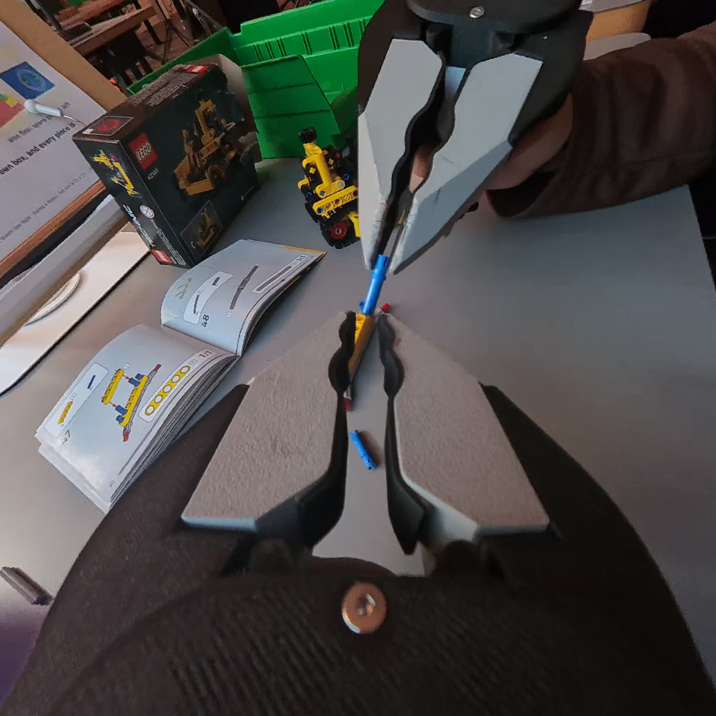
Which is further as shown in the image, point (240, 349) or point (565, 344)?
point (240, 349)

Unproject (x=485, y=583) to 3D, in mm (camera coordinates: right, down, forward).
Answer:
(18, 32, 52)

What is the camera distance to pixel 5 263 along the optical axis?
0.904ft

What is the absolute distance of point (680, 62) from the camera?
21.9cm

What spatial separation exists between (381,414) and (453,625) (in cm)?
16.4

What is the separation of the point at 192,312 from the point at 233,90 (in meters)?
0.237

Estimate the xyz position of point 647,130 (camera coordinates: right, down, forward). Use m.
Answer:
(0.185, -0.146, 0.228)

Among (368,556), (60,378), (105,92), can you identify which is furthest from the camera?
(105,92)

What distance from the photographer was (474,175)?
0.133 m

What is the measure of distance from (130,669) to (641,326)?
245 millimetres

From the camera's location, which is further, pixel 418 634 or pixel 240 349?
pixel 240 349

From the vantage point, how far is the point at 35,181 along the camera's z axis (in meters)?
0.301

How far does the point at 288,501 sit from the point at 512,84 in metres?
0.166

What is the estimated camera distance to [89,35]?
1.573m

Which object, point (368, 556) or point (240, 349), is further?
point (240, 349)

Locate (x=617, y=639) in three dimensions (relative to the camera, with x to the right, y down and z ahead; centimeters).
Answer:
(3.5, 3.8, 4.9)

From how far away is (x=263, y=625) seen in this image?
0.049 metres

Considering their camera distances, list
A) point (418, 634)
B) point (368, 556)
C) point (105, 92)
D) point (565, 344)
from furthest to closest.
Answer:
point (105, 92) > point (565, 344) > point (368, 556) > point (418, 634)

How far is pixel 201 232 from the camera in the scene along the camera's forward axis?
1.172ft

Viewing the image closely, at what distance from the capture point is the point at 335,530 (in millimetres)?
182

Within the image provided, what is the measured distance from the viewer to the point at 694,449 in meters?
0.158

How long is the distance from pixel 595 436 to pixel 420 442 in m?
0.137

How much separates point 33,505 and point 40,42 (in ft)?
1.274
